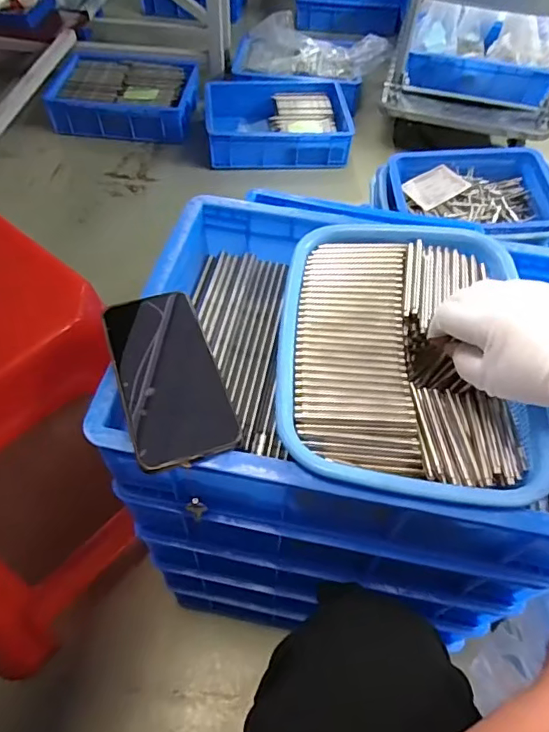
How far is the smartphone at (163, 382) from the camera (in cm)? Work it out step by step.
Edge pixels: (145, 297), (193, 463)
True span across the line of sight: about 13.5 cm
Span in pixels = sqrt((193 - 145)^2 + (463 - 297)^2) = 173 px
Focal length: about 520 px
Distance from the camera = focal length * true span / span in pixels = 520 * 13.5 / 173 = 40.6 cm
